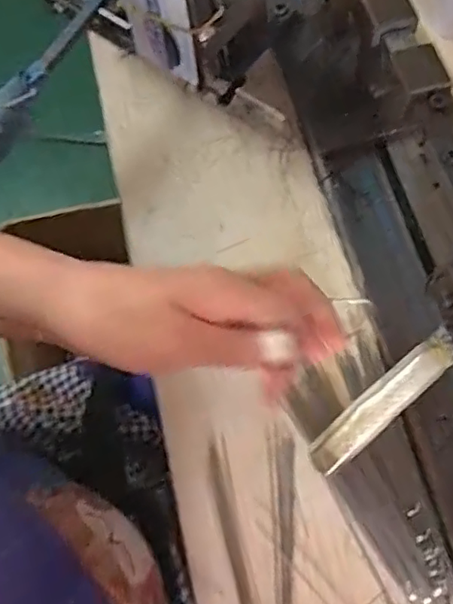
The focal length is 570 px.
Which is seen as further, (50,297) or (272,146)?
(272,146)

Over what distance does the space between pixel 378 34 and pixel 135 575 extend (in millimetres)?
331

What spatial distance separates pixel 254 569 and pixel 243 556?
0.01 m

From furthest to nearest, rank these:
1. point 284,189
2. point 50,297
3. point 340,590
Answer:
point 284,189 > point 340,590 > point 50,297

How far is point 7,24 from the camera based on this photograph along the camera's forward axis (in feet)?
4.04

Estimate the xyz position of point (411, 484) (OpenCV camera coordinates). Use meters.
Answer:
(0.126, 0.116, 0.396)

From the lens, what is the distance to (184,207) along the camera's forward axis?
48.2cm

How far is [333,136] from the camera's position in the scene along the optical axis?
16.46 inches

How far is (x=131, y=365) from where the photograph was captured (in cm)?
29.2

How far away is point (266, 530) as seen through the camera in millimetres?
408

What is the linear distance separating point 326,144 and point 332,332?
0.16m

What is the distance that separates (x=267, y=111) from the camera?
0.39 meters

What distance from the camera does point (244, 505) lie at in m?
0.41

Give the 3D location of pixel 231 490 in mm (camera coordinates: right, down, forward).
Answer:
(8, 118, 416)

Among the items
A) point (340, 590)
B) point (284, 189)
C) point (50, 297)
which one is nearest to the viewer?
point (50, 297)

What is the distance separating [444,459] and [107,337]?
0.726ft

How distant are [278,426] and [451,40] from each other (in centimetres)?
38.3

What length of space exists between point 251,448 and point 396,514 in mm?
104

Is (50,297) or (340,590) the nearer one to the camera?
(50,297)

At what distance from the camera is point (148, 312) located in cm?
28.1

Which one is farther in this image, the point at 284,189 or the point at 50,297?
the point at 284,189

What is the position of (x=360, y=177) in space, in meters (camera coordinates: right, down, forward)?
(0.102, -0.096, 0.413)

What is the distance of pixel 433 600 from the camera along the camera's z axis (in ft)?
1.27
